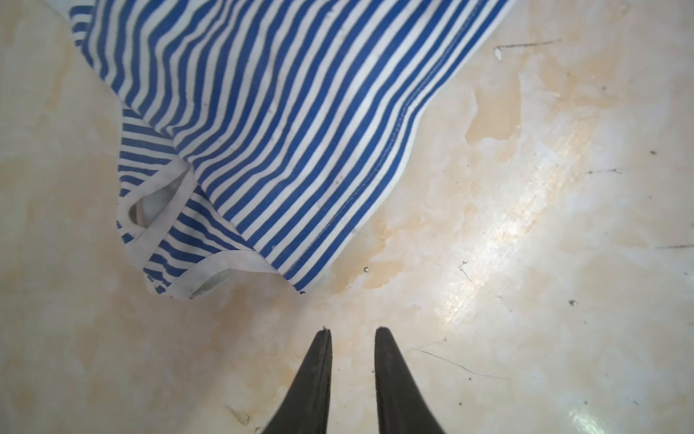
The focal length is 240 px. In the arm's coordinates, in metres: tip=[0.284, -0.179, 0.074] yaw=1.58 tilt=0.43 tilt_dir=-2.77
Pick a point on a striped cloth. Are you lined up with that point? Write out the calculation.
Striped cloth: pixel (275, 97)
Going straight down, the gripper lands at: (362, 284)
Gap right in the picture ≈ -0.049 m
Gap up in the picture ≈ 0.109 m
Picture right, in the arm's axes = (cos(yaw), sin(yaw)) = (cos(1.58), sin(1.58)) = (-0.009, 1.000)
Picture up, in the arm's axes = (-sin(yaw), cos(yaw)) = (-1.000, -0.009)
Move = gap right · picture right + gap up · picture up = -0.049 · (-0.009, 1.000) + 0.109 · (-1.000, -0.009) = (-0.109, -0.050) m
New position = tip + move = (0.284, -0.179) + (-0.109, -0.050) = (0.175, -0.229) m
Length of the move = √((-0.109)² + (-0.050)²) = 0.120 m
Lined up (within 0.02 m)? 0.120 ≥ 0.02, so no
